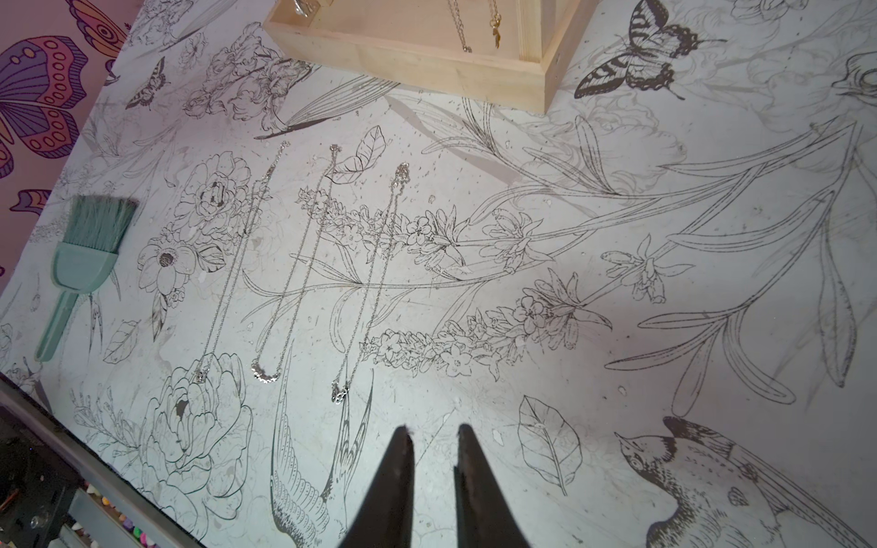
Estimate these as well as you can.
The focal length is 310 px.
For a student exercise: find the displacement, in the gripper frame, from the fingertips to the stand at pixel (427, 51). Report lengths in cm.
Left: 0.4 cm / up: 12.1 cm / forward: 21.7 cm.

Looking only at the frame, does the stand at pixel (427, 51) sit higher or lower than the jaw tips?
Higher.

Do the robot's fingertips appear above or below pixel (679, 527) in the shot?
Above.

